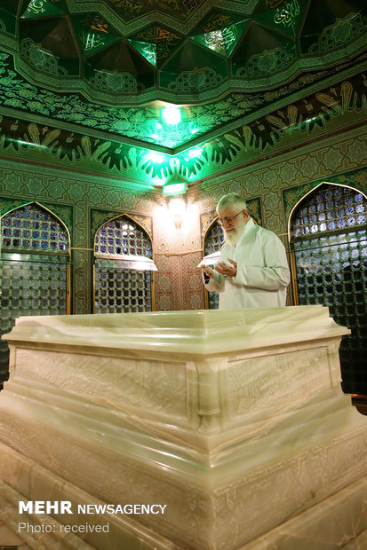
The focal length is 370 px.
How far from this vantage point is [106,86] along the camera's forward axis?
5348 mm

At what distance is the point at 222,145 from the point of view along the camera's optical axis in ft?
21.0

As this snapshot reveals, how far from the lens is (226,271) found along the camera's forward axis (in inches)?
92.0

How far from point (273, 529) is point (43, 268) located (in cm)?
522

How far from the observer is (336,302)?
4.98m

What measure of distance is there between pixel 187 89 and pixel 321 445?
17.0 feet

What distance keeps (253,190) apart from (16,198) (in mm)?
3728

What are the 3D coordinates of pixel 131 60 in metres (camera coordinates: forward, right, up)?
(5.29, -0.75, 3.07)

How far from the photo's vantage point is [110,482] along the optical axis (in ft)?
5.17

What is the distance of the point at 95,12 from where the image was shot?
15.2ft

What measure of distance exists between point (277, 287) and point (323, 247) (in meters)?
3.05

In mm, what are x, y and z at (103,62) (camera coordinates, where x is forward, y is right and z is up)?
(5211, -1127, 2998)

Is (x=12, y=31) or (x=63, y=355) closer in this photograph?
(x=63, y=355)

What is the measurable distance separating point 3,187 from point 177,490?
5.43 metres

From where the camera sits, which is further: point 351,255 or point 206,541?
point 351,255

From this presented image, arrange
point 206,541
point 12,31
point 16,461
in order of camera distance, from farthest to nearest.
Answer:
point 12,31, point 16,461, point 206,541

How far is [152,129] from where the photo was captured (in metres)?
6.15

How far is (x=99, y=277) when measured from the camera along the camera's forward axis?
6.30 m

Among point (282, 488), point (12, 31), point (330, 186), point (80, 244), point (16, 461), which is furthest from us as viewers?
point (80, 244)

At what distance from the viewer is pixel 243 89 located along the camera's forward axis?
509 centimetres

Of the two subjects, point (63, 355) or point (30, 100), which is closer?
point (63, 355)

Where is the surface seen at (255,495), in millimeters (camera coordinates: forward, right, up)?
(1341, 261, -800)

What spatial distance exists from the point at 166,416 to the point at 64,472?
0.74m
